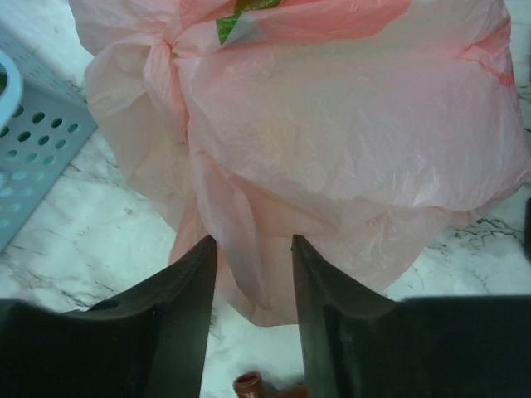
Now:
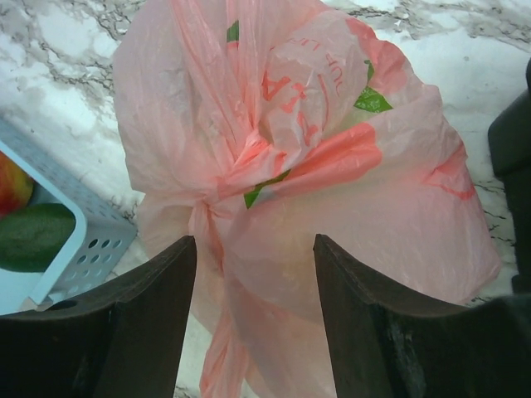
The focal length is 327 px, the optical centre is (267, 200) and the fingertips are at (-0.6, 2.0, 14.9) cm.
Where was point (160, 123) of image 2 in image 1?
out of view
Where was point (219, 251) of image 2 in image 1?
[183, 115]
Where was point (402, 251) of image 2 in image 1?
[420, 128]
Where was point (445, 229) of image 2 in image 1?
[477, 110]
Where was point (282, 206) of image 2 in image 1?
[270, 57]
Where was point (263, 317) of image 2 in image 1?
[232, 198]
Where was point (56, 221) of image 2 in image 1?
out of view
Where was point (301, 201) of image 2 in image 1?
[296, 54]
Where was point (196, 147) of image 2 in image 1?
out of view
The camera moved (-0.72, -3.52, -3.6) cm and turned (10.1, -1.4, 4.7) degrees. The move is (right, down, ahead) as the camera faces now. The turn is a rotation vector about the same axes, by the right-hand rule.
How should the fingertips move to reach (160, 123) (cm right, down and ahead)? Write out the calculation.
Same point in image 1: out of view, so can't triangulate
Estimated depth ≈ 16.1 cm
Right of the camera = (x - centre x) * depth / focal length = (160 - 267) * 16.1 / 327 = -5.3 cm
Down from the camera = (y - centre y) * depth / focal length = (123 - 200) * 16.1 / 327 = -3.8 cm
Offset = (right, down, depth) - fingertips = (-5.3, -3.8, 16.1) - (-0.6, 2.0, 14.9) = (-4.7, -5.8, 1.2) cm
Between the fingers? no
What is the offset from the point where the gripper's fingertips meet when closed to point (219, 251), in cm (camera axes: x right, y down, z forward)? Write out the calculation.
Same point in image 1: (183, 115)
Lens distortion: small
With the camera's turn undone = (183, 115) rotated by (-10.1, 1.4, -4.7) degrees = (190, 181)
Parallax in y = 181 - 251 = -70 px
Pixels from centre = 181 - 200 = -19 px
Depth = (focal length * move down - pixels from centre * move ahead) / parallax = (327 * (-3.52) - (-19) * (-3.6)) / (-70) = (-1151.04 - 68.4) / (-70) = -1219.44 / (-70) = 17.4 cm
Right of the camera = (x - centre x) * depth / focal length = (219 - 267) * 17.4 / 327 = -2.6 cm
Down from the camera = (y - centre y) * depth / focal length = (251 - 200) * 17.4 / 327 = 2.7 cm
Offset = (right, down, depth) - fingertips = (-2.6, 2.7, 17.4) - (-0.6, 2.0, 14.9) = (-2.0, 0.7, 2.5) cm
Between the fingers? no
